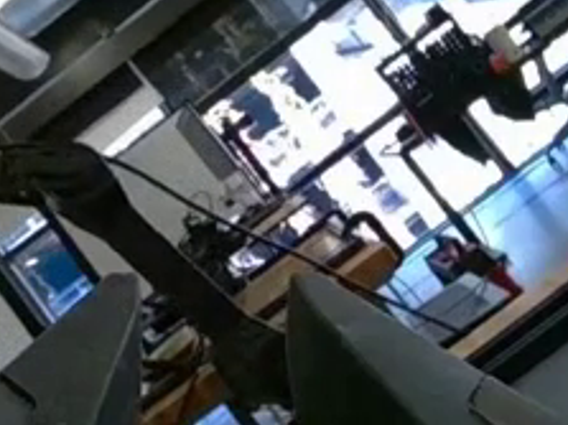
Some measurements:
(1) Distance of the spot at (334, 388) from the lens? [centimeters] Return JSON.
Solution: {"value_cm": 8.9}
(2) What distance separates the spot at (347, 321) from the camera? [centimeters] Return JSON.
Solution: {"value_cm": 9.2}
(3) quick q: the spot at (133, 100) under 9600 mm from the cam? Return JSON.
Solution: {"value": true}
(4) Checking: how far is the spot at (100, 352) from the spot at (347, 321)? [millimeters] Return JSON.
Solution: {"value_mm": 27}
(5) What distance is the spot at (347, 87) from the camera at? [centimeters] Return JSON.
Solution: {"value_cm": 438.9}
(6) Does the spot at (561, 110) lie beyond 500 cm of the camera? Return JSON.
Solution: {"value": false}
